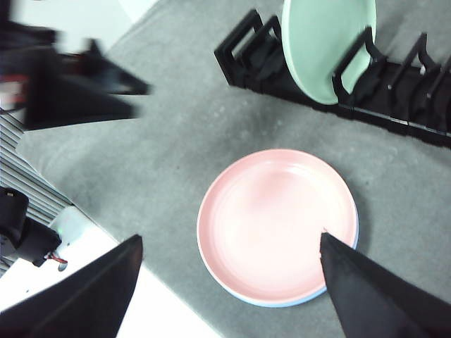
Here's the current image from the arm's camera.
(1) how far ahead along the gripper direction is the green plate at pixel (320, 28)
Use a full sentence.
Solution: Looking down the gripper's axis, the fingertips are behind the green plate at pixel (320, 28) by 37.0 cm.
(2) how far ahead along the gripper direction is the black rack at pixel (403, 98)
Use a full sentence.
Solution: Looking down the gripper's axis, the fingertips are behind the black rack at pixel (403, 98) by 32.7 cm.
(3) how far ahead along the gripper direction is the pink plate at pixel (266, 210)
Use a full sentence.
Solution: Looking down the gripper's axis, the fingertips are behind the pink plate at pixel (266, 210) by 28.2 cm.
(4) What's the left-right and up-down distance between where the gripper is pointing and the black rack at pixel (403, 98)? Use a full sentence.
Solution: Before approaching the black rack at pixel (403, 98), the arm must first move 23.0 cm right and 0.5 cm up.
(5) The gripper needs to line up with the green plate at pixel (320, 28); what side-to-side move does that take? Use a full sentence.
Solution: I need to move sideways to line up with the green plate at pixel (320, 28), and the move is 12.1 cm right.
